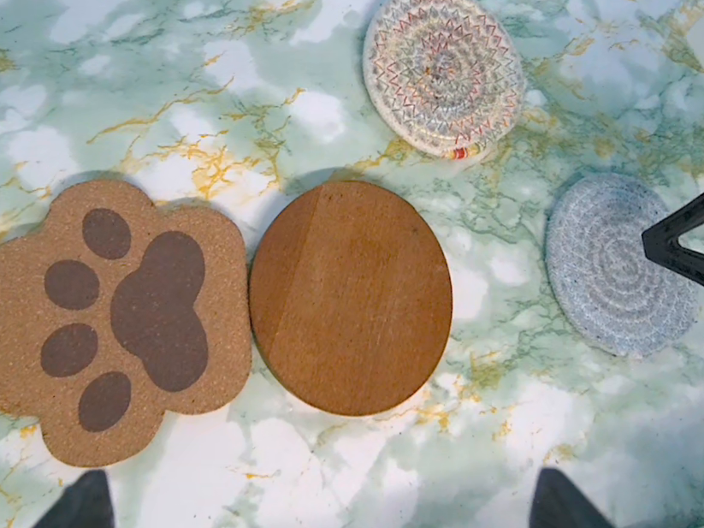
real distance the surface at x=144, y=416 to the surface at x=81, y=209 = 95 mm
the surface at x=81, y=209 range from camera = 265 mm
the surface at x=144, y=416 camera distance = 267 mm
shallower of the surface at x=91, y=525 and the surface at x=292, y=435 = the surface at x=91, y=525
